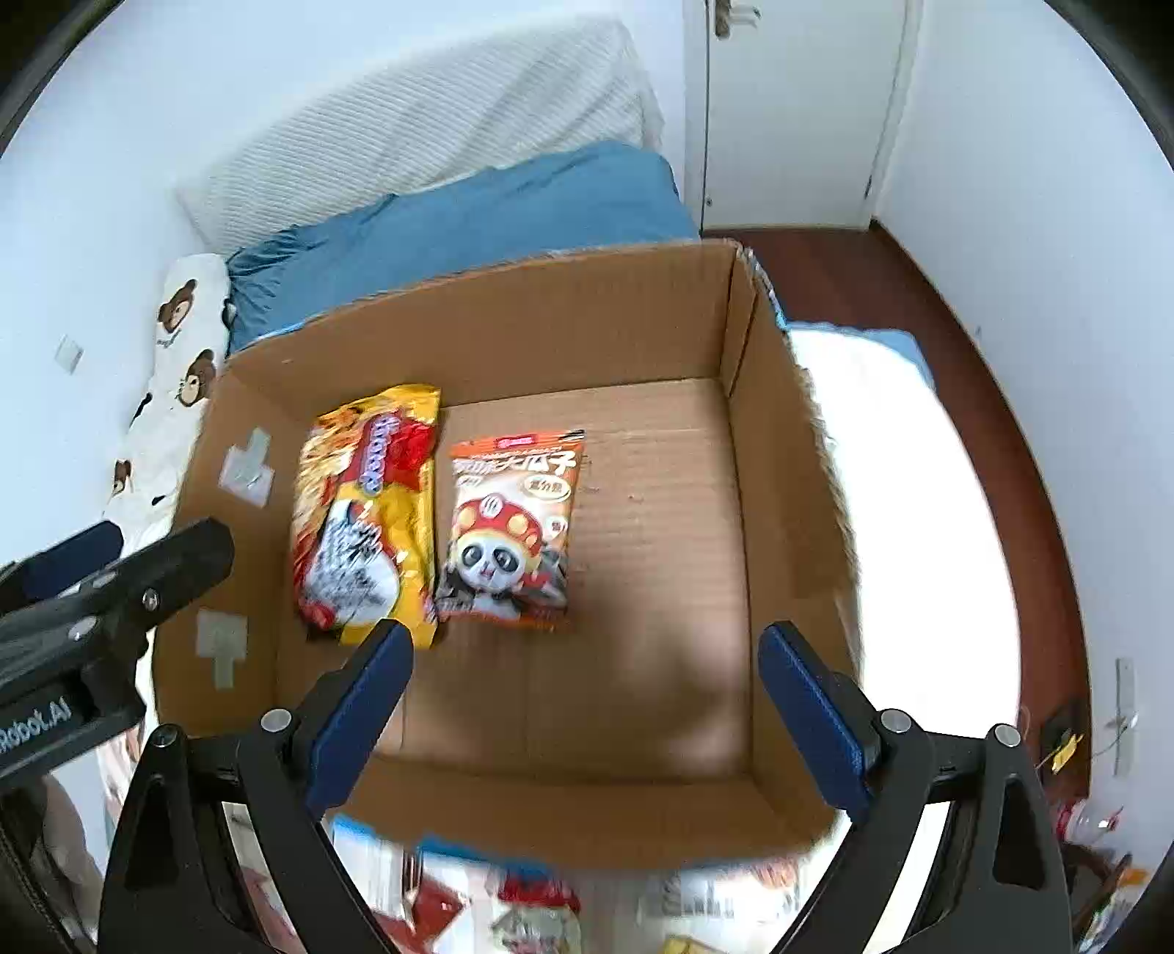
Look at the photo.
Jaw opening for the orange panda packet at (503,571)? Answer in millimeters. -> It's about 62 mm across.
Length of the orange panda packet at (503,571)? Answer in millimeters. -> Looks like 105 mm.
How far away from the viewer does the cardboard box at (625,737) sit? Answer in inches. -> Depth: 8 in.
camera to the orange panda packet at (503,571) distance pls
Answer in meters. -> Close to 0.23 m.
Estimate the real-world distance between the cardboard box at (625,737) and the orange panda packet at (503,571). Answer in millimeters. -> That's roughly 108 mm.
